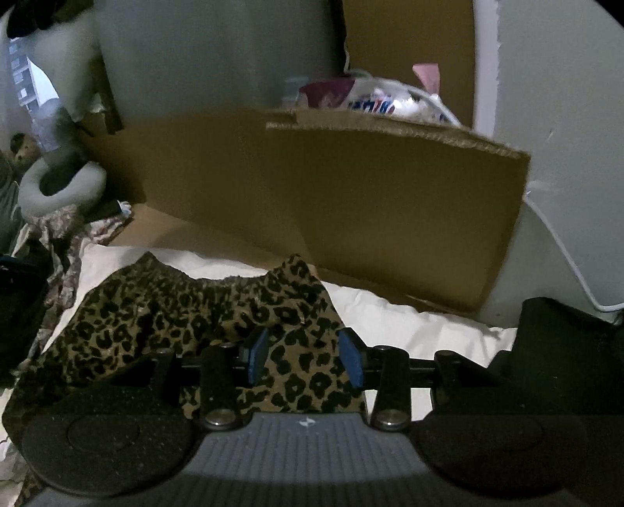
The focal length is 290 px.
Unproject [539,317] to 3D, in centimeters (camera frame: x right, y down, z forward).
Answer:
(23.7, 5.7, 22.3)

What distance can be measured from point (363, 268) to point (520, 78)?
27.6cm

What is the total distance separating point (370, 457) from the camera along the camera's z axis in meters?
0.043

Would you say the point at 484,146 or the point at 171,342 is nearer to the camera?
the point at 484,146

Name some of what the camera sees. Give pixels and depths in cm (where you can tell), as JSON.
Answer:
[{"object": "printed plastic bag", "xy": [390, 103], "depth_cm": 26.4}, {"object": "grey neck pillow", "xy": [58, 187]}]

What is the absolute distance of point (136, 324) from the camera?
0.310m

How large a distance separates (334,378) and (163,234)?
0.483 m

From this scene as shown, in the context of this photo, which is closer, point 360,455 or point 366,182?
point 360,455

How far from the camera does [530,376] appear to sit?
0.612 feet

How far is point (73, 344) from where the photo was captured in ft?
0.911

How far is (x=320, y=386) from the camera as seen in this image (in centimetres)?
23.7

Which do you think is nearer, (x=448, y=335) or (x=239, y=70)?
(x=448, y=335)

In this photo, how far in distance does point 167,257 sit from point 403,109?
0.417 m

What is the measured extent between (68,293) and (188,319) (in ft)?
1.059

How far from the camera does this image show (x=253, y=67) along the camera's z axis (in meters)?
0.382

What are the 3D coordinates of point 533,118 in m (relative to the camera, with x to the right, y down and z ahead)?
(0.191, -0.120, 0.167)

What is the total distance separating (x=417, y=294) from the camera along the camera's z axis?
32.6 centimetres

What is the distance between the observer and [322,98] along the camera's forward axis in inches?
12.21
